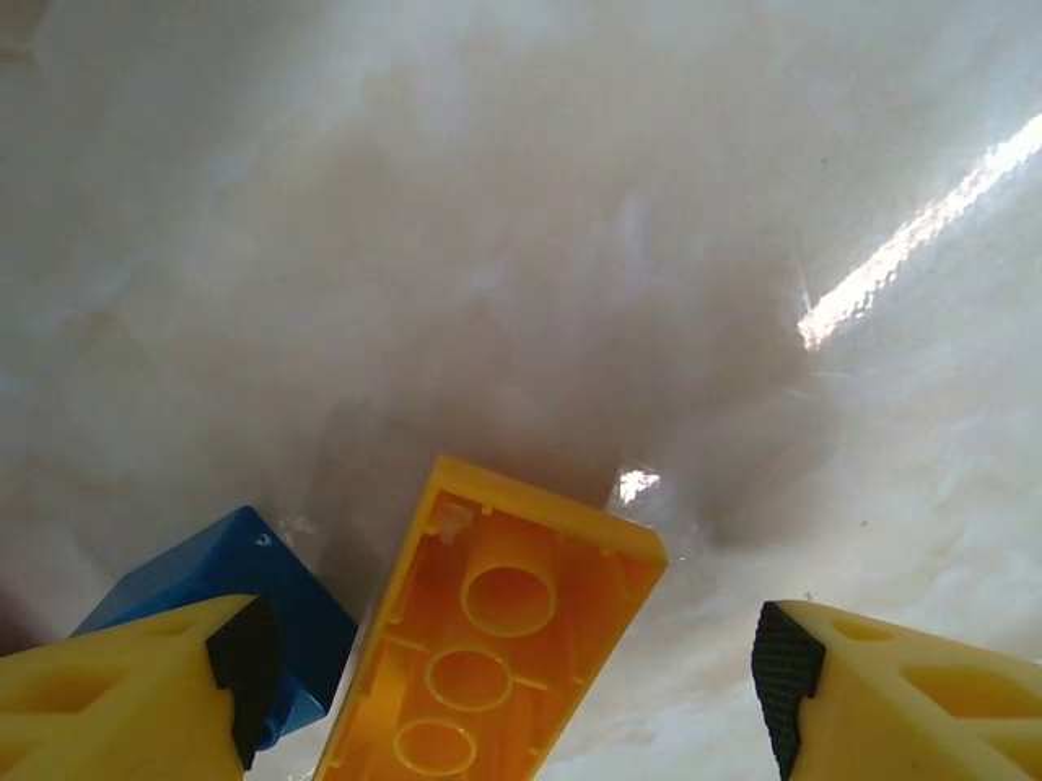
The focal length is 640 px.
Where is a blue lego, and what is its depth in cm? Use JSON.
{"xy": [236, 557], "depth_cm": 10.0}
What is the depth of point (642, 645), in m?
0.115
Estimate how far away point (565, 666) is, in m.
0.091
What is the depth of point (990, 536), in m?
0.103
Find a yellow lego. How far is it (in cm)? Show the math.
Pixel: (518, 584)
Edges: (377, 612), (583, 694)
Size in the image = sqrt((583 - 377)^2 + (694 - 612)^2) = 222 px
Actual size ≈ 3.2 cm
Depth = focal length * actual size / size in the image = 640 * 3.2 / 222 = 9.2 cm
